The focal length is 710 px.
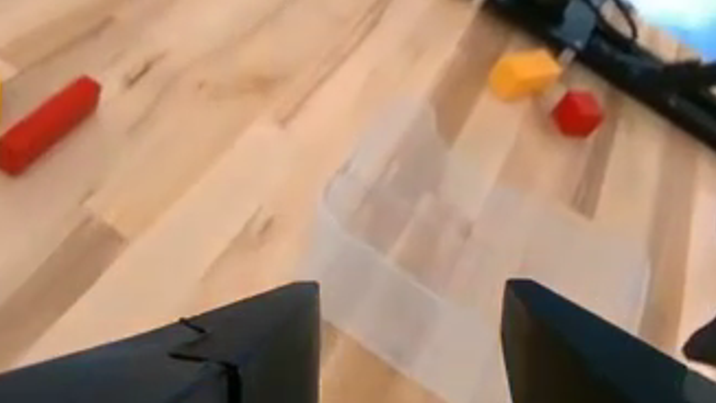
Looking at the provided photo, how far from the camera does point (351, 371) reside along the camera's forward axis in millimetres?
410

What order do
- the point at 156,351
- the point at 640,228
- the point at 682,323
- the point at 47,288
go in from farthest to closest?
the point at 640,228 → the point at 682,323 → the point at 47,288 → the point at 156,351

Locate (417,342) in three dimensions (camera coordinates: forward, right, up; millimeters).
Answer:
(439, 36, -87)

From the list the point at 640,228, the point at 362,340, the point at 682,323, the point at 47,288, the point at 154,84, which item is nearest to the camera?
the point at 47,288

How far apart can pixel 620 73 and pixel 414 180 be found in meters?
0.322

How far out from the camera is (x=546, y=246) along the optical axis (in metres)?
0.545

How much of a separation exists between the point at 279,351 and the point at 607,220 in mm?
557

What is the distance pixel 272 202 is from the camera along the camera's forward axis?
1.520 feet

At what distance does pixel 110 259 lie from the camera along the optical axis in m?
0.392

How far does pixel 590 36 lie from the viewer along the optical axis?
727 millimetres

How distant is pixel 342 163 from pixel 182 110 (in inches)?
4.62

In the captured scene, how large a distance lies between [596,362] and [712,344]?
0.694 ft

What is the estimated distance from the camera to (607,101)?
2.343ft

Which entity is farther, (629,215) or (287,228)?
(629,215)

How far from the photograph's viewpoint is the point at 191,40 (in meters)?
0.528

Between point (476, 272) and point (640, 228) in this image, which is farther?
point (640, 228)

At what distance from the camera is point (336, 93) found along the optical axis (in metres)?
0.555

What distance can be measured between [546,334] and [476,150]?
1.657ft

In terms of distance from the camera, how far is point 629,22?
2.521ft

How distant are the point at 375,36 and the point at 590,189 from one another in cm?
22.8

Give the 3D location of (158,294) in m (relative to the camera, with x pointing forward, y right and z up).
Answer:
(0.391, -0.110, -0.051)

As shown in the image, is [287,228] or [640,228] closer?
[287,228]

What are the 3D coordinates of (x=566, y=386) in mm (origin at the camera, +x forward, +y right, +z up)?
(82, 24, -21)
